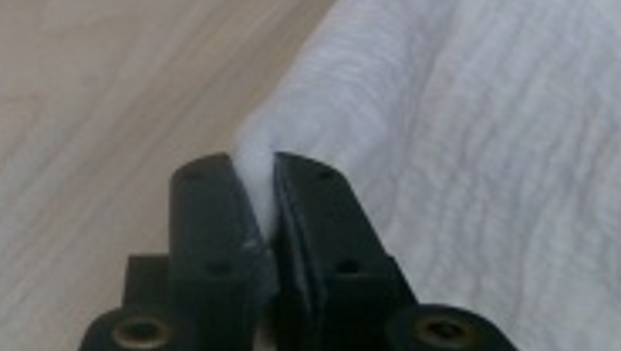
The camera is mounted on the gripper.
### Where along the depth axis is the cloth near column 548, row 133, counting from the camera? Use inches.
About 9.1in

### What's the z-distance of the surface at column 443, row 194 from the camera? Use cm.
About 20.3cm

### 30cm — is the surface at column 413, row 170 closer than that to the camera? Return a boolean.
True

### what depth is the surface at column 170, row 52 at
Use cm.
About 19.2cm

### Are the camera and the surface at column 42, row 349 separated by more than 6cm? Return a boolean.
True

